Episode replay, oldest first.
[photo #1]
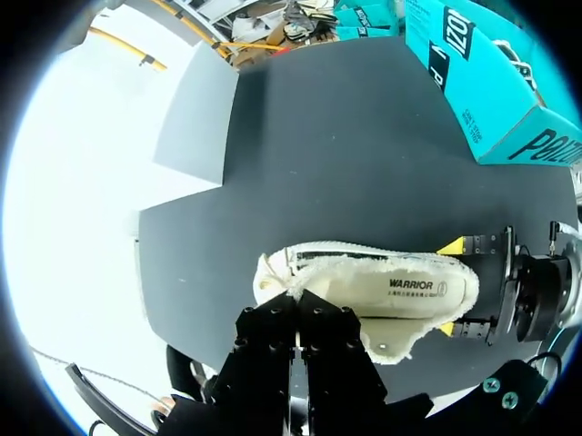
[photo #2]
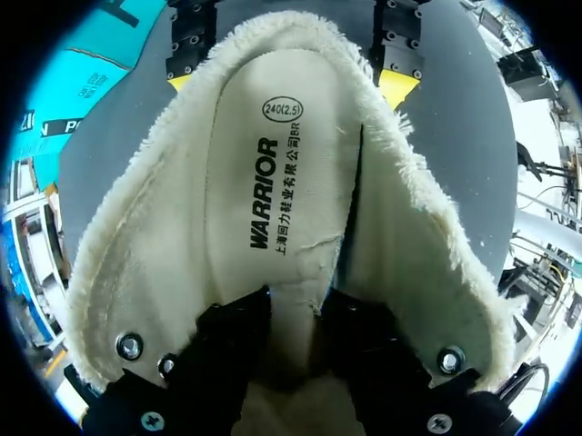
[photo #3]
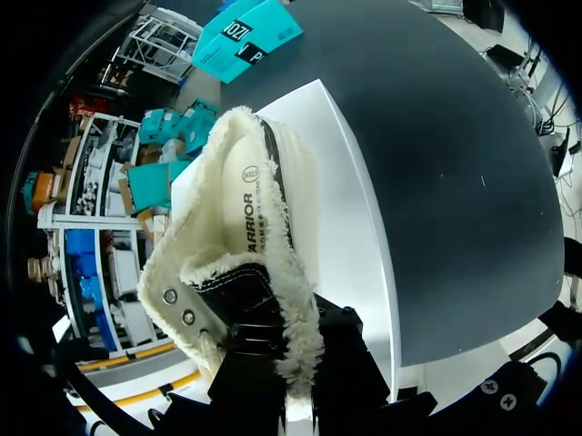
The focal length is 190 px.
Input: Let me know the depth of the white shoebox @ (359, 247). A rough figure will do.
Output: 13 cm
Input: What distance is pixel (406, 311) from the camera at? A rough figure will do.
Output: 23 cm
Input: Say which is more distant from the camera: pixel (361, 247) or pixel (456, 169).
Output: pixel (456, 169)
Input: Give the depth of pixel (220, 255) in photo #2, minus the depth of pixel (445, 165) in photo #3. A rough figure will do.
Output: -12 cm
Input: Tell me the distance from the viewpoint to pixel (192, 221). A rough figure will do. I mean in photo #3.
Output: 10 cm
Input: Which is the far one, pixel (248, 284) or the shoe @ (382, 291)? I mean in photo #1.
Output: pixel (248, 284)
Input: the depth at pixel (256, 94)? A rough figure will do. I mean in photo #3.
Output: 39 cm
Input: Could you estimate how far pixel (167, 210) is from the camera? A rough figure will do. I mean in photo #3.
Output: 131 cm
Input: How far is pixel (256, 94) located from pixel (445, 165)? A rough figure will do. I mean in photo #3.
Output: 43 cm
